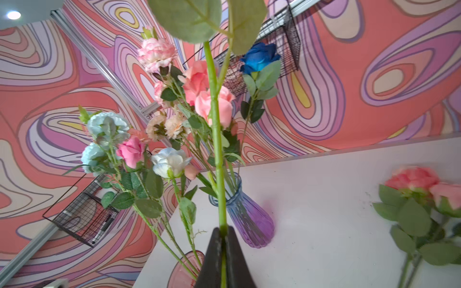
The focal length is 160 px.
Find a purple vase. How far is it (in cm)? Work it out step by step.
Position in the image: (253, 222)
Endpoints: (233, 222), (257, 204)
Apparent size = sqrt((257 - 233)^2 + (222 - 204)^2) = 30 px
Actual size ≈ 8.2 cm
Depth = focal length * actual size / apparent size = 160 * 8.2 / 30 = 43.7 cm
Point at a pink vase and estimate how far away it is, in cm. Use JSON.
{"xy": [180, 278], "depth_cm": 33.2}
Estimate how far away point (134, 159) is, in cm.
31.2
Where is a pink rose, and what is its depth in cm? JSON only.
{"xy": [130, 150], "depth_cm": 30.7}
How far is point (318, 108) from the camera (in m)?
0.534
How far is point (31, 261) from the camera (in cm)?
52.8
